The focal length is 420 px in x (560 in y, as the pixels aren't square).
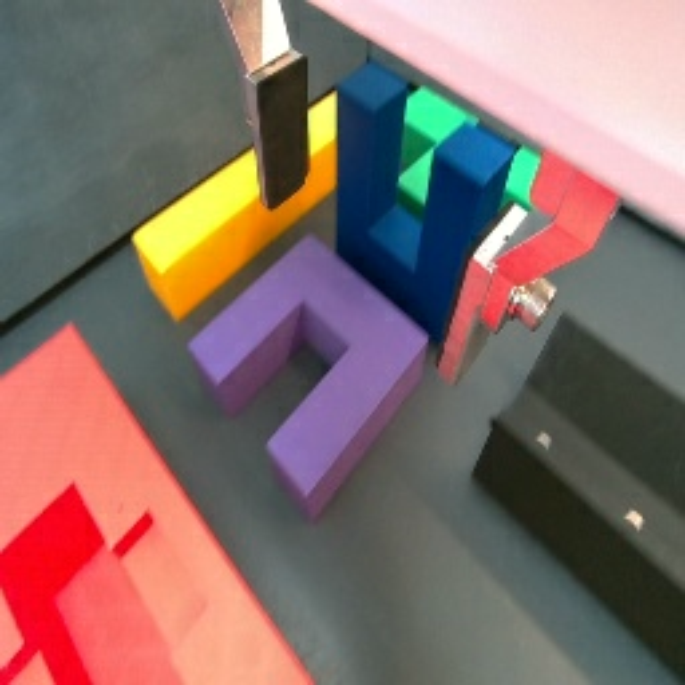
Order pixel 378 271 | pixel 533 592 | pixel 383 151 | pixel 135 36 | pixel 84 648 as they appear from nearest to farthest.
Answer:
pixel 84 648 < pixel 533 592 < pixel 383 151 < pixel 378 271 < pixel 135 36

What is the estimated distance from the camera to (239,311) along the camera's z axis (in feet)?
0.83

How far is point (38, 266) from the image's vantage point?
0.29 metres

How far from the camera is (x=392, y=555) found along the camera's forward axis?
0.709 feet

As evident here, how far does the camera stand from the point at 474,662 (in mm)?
194

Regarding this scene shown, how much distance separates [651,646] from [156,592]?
0.22 meters

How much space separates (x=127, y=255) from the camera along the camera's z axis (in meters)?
0.32

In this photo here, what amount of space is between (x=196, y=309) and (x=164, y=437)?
76 millimetres

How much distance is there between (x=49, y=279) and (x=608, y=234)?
42.2 cm

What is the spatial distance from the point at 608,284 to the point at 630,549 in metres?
0.18

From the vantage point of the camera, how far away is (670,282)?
30.7 centimetres

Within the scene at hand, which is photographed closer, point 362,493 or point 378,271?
point 362,493

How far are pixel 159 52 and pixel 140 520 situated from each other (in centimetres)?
28.3

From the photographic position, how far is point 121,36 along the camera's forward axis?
0.31m

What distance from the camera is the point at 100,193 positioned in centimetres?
30.8

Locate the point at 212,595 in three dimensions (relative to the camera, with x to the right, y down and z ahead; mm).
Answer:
(-46, 71, 157)

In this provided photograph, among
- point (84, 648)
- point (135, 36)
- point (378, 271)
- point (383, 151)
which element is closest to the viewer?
point (84, 648)

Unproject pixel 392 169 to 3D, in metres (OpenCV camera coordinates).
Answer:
(0.037, -0.084, 0.267)

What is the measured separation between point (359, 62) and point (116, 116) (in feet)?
0.81

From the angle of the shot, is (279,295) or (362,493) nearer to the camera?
(362,493)

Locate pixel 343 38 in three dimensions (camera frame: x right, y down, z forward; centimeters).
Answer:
(1.0, -23.5, 42.5)

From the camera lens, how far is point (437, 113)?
14.02 inches

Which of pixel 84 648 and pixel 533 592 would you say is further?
pixel 533 592
